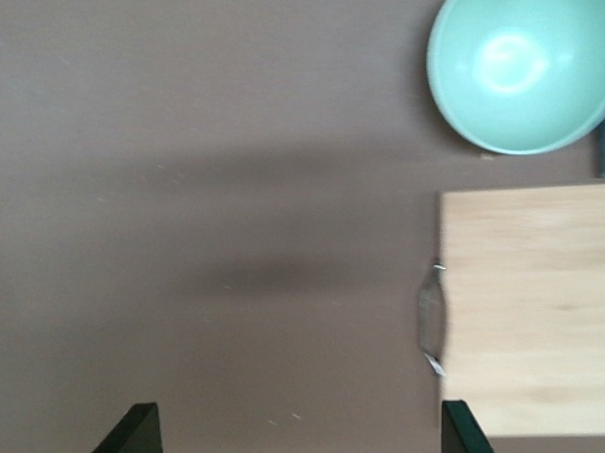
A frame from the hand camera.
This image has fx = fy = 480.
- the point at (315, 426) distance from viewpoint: 0.467 m.
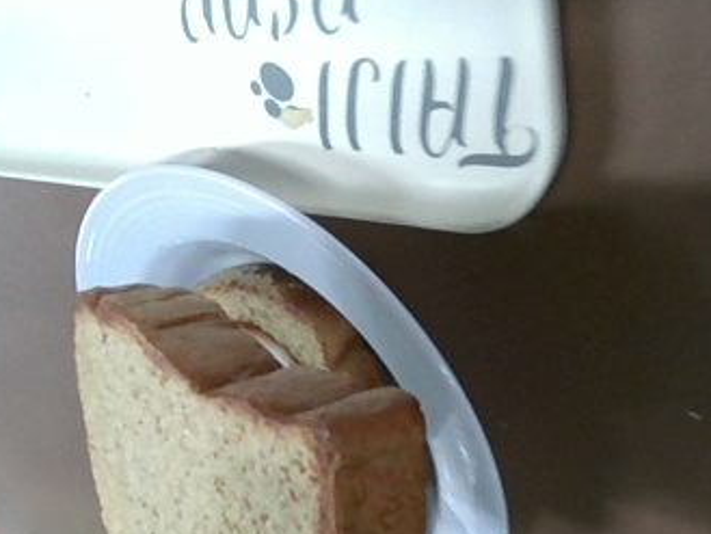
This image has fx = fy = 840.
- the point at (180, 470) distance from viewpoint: 0.171 m.
